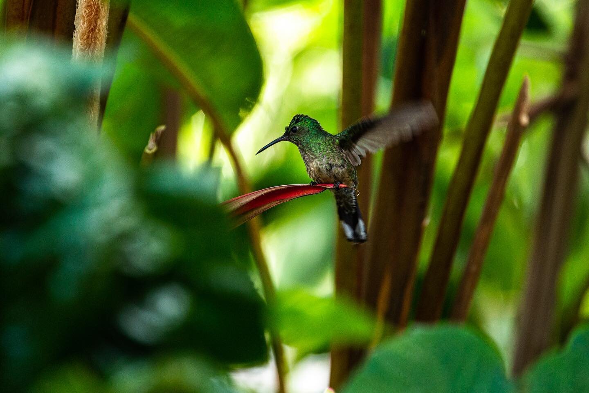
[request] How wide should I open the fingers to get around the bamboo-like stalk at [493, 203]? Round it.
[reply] 1 cm.
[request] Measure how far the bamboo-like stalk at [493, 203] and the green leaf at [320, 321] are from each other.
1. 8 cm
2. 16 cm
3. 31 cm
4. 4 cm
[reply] 2
